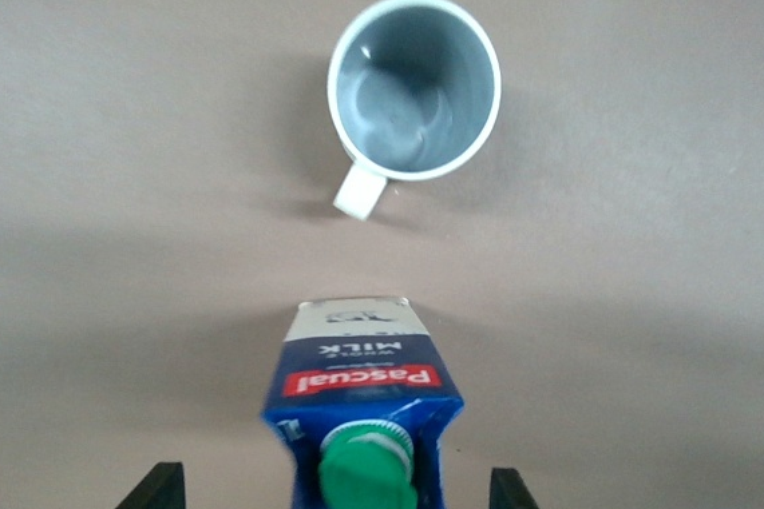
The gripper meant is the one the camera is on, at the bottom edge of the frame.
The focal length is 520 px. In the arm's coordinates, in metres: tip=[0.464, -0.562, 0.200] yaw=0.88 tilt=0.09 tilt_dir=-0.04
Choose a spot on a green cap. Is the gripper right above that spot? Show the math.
Green cap: pixel (368, 454)
Where the gripper would land: (338, 482)
Offset right in the image ≈ 0.011 m
Offset up in the image ≈ 0.009 m
Image right, in the arm's axes = (cos(yaw), sin(yaw)) = (cos(0.88), sin(0.88)) = (0.637, 0.771)
Image up, in the arm's axes = (-sin(yaw), cos(yaw)) = (-0.771, 0.637)
Move = offset right × image right + offset up × image up = 0.011 × (0.637, 0.771) + 0.009 × (-0.771, 0.637) = (0.000, 0.014) m
Target = tip + move = (0.464, -0.562) + (0.000, 0.014) = (0.464, -0.548) m
Length of the move = √(0.000² + 0.014²) = 0.014 m
Lined up (within 0.02 m)? 0.014 < 0.02, so yes
